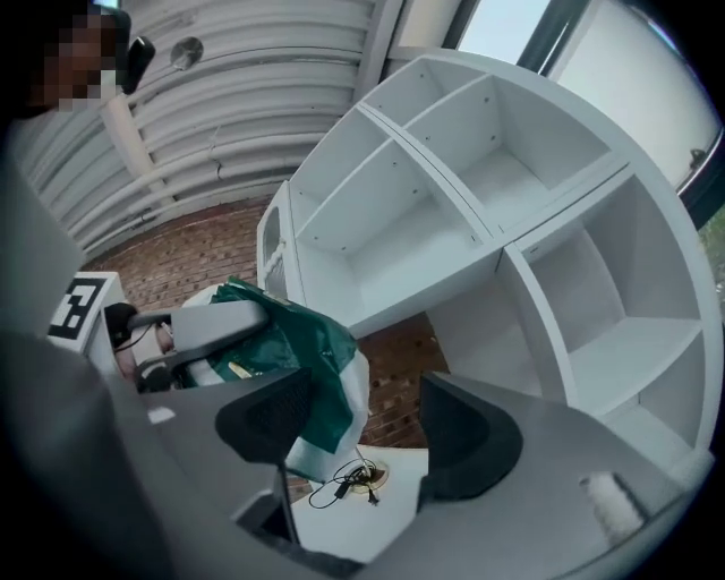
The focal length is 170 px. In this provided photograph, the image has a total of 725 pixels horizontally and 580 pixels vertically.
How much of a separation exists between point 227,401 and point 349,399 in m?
0.072

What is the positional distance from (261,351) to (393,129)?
1.538 feet

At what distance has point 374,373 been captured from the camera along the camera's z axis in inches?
31.33

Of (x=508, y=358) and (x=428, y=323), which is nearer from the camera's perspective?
(x=508, y=358)

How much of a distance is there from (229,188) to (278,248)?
1032mm

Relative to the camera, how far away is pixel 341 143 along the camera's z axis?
50.8 cm

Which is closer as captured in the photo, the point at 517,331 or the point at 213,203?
the point at 517,331

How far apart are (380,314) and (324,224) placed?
1.059 ft

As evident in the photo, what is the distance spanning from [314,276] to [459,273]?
0.378 m

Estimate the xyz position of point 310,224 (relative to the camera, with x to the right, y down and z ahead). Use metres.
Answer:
(-0.154, -0.181, 0.461)

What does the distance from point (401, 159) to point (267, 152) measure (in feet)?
3.583

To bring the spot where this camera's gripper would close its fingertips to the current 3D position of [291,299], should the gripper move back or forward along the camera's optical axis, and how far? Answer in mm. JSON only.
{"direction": "forward", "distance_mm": 327}

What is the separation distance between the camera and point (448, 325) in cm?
85.2

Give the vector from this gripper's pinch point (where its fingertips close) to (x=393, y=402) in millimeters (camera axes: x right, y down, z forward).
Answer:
(151, 522, 654)

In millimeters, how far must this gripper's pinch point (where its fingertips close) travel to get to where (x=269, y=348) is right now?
68

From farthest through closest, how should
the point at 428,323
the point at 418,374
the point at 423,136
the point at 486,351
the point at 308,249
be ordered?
the point at 428,323, the point at 418,374, the point at 486,351, the point at 308,249, the point at 423,136

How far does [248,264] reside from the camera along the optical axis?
2.961ft

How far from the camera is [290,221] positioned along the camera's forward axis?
0.508 m

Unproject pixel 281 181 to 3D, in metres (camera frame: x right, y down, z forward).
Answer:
(-0.632, -0.807, 1.101)

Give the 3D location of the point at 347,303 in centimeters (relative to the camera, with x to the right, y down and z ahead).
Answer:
(-5.6, 4.7, 53.8)

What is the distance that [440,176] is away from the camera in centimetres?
23.4

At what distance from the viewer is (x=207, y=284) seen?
2.615 ft

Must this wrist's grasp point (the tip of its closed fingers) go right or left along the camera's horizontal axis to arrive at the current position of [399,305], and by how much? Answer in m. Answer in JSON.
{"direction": "right", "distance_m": 0.066}

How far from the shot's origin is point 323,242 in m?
0.550

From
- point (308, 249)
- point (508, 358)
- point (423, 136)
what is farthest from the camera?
point (508, 358)

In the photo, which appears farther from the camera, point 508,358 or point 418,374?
point 418,374

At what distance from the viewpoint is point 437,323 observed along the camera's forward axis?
0.920 meters
